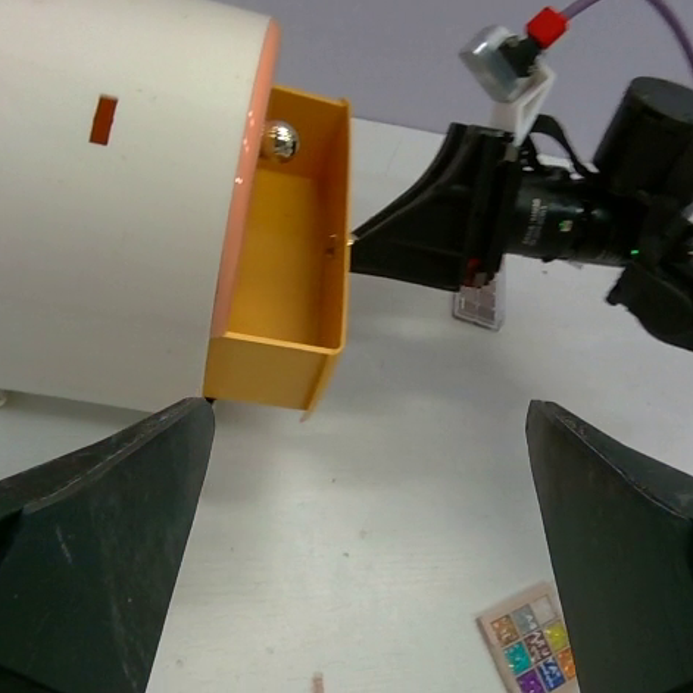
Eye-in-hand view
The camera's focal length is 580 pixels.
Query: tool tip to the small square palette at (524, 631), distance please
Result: Approximately 349 millimetres.
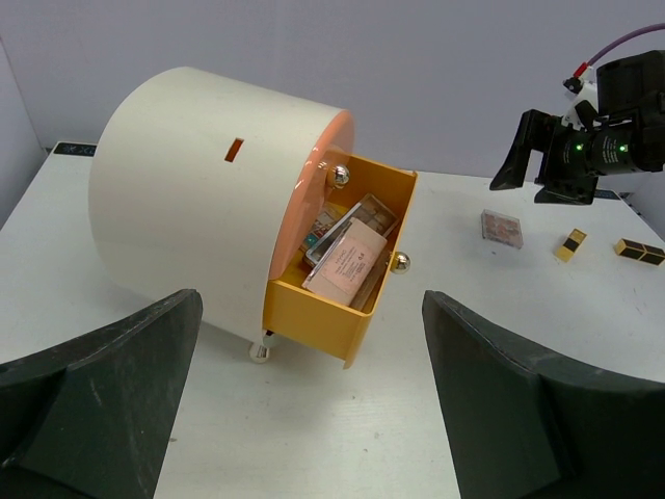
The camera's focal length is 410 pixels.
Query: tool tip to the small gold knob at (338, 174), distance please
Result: Approximately 228 millimetres.
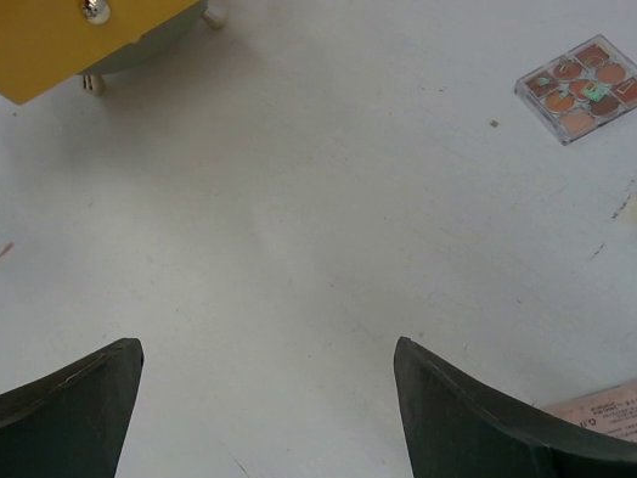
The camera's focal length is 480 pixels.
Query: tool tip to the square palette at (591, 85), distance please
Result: Approximately 359 millimetres.
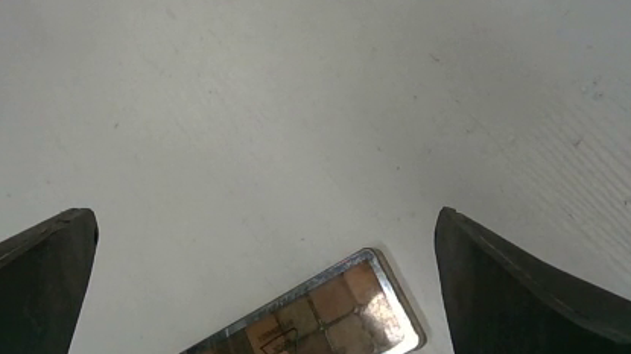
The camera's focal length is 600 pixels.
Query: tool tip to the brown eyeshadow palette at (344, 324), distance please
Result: Approximately 159 millimetres.
